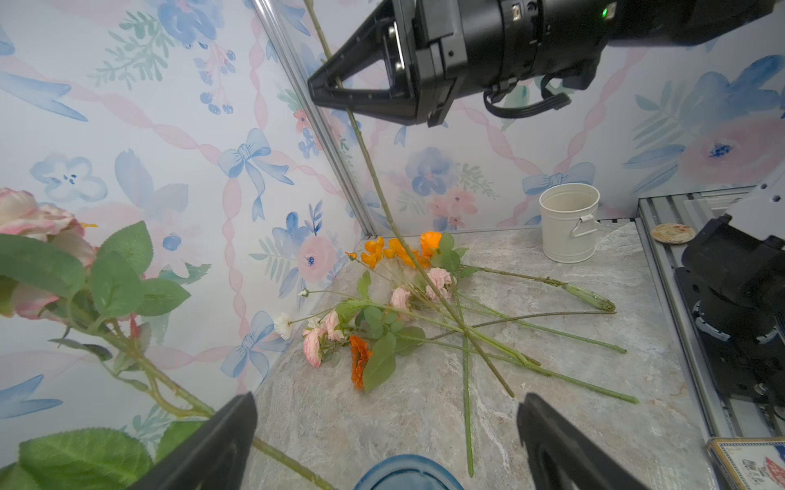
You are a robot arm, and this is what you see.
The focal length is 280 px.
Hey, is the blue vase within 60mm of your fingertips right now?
No.
